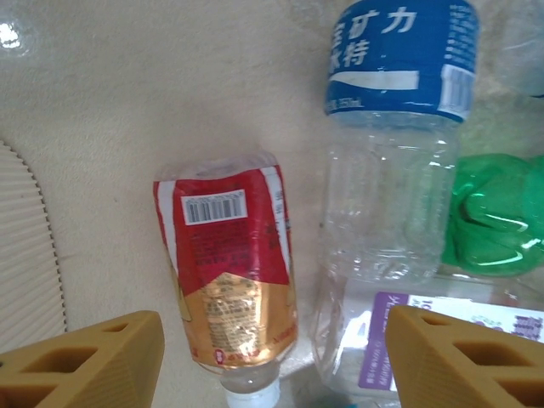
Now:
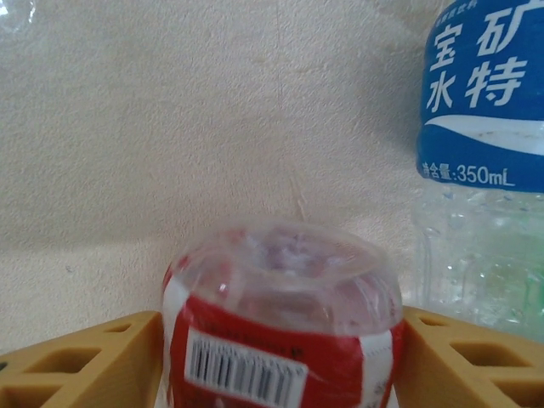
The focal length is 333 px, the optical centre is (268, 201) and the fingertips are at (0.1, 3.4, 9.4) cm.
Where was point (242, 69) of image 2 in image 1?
[219, 68]
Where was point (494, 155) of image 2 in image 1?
[354, 90]
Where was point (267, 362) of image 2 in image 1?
[225, 197]
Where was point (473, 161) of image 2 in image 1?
[346, 95]
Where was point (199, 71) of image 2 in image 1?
[193, 70]
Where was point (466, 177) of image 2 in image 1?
[343, 105]
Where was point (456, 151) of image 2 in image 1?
[338, 92]
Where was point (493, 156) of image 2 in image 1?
[354, 91]
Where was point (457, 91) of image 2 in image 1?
[341, 59]
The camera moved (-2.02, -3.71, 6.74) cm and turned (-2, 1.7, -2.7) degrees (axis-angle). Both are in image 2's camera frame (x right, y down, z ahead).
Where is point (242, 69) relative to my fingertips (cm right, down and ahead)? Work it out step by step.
Same point in image 1: (219, 68)
Lens distortion: small
With the camera's turn undone = (219, 68) rotated by (2, -1.7, 2.7) degrees = (215, 51)
Parallax in x = 215 - 242 = -27 px
Pixels from centre = 215 - 268 = -53 px
Depth = (focal length × move right - pixels from centre × move ahead) / parallax = (333 × (-2.02) - (-53) × 6.74) / (-27) = (-672.66 - (-357.22)) / (-27) = -315.44 / (-27) = 11.7 cm
Right of the camera = (x - centre x) × depth / focal length = (242 - 268) × 11.7 / 333 = -0.9 cm
Down from the camera = (y - centre y) × depth / focal length = (69 - 201) × 11.7 / 333 = -4.6 cm
Offset = (right, down, depth) - fingertips = (-0.9, -4.6, 11.7) - (0.1, 3.4, 9.4) = (-1.0, -8.0, 2.3) cm
Would the fingertips close on that exact spot? no
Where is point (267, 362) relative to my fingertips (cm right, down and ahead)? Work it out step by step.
Same point in image 1: (225, 197)
Lens distortion: small
With the camera's turn undone = (225, 197) rotated by (2, -1.7, 2.7) degrees = (215, 183)
Parallax in y = 183 - 362 = -179 px
Pixels from centre = 183 - 201 = -18 px
Depth = (focal length × move down - pixels from centre × move ahead) / parallax = (333 × (-3.71) - (-18) × 6.74) / (-179) = (-1235.43 - (-121.32)) / (-179) = -1114.11 / (-179) = 6.2 cm
Right of the camera = (x - centre x) × depth / focal length = (267 - 268) × 6.2 / 333 = 0.0 cm
Down from the camera = (y - centre y) × depth / focal length = (362 - 201) × 6.2 / 333 = 3.0 cm
Offset = (right, down, depth) - fingertips = (0.0, 3.0, 6.2) - (0.1, 3.4, 9.4) = (-0.1, -0.4, -3.2) cm
Would the fingertips close on that exact spot? maybe
